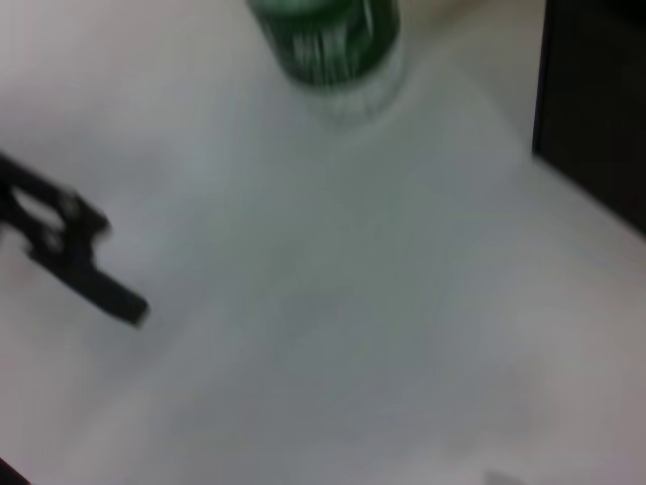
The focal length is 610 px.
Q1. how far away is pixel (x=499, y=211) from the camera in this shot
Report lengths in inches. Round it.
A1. 10 inches

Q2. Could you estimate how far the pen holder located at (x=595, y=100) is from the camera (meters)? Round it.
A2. 0.20 meters

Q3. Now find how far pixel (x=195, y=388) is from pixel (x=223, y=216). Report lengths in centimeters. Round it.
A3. 8 centimeters

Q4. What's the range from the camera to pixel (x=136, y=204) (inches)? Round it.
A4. 12 inches

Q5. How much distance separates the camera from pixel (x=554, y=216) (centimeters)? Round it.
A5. 26 centimeters

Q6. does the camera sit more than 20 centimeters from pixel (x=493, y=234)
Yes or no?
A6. Yes

